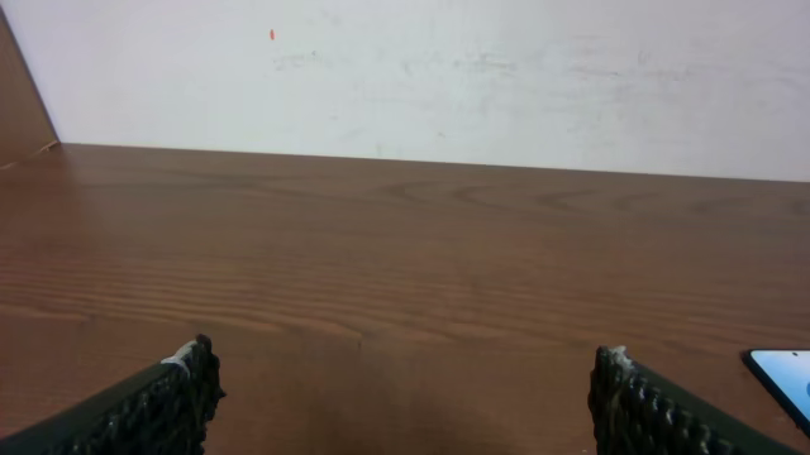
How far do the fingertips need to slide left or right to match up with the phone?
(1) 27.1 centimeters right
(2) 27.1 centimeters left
(1) 27.1 centimeters right
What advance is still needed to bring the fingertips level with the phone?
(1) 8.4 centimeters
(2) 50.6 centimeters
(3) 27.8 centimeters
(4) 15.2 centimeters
(4) 15.2 centimeters
